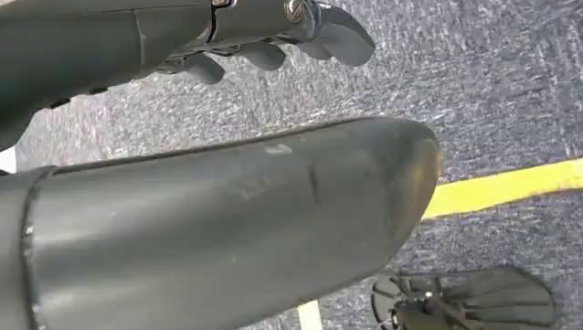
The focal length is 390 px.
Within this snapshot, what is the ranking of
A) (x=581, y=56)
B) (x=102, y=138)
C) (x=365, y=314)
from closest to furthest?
(x=581, y=56) < (x=365, y=314) < (x=102, y=138)

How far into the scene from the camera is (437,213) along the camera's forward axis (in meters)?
0.558

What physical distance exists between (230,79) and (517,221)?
1.672 ft

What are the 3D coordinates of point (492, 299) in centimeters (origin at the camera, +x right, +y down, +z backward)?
(25.1, 16.9, -51.4)

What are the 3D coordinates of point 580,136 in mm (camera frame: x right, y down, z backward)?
(336, -34, -479)

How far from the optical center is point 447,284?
544 mm

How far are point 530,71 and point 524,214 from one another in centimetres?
17.7

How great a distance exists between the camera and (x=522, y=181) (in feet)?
1.666

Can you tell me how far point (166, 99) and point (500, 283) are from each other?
0.672 m

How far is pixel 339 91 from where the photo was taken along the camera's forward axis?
629mm

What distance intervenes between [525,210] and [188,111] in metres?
0.595

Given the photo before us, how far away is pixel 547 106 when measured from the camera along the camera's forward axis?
19.46 inches

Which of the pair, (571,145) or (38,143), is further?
(38,143)

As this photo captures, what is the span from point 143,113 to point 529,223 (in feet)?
2.412

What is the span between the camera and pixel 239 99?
0.723m

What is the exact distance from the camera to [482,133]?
1.741 ft

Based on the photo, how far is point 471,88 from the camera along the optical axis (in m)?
0.536

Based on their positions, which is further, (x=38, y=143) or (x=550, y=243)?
(x=38, y=143)

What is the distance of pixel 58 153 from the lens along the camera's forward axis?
40.23 inches

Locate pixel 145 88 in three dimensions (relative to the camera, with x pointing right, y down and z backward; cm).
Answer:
(-32.6, -17.1, -84.5)

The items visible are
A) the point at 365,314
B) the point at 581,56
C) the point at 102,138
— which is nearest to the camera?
the point at 581,56

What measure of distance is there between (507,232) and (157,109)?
2.220 ft
